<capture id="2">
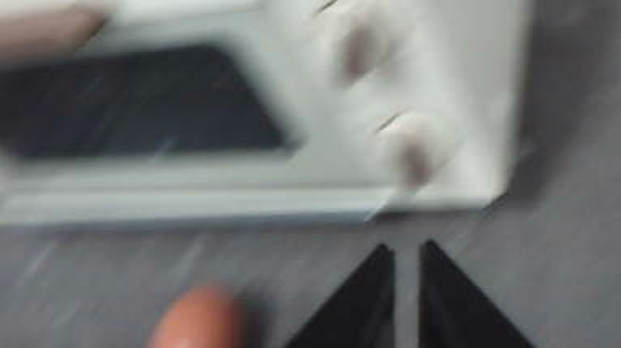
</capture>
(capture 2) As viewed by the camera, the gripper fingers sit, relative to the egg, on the right.
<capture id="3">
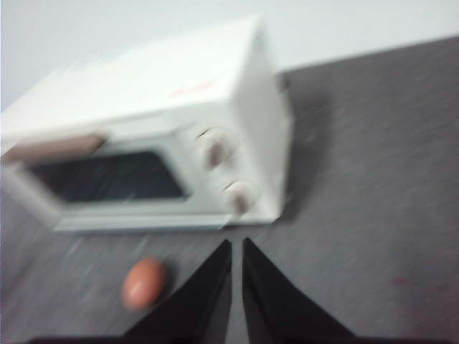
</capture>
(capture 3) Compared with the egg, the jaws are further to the right in the image.
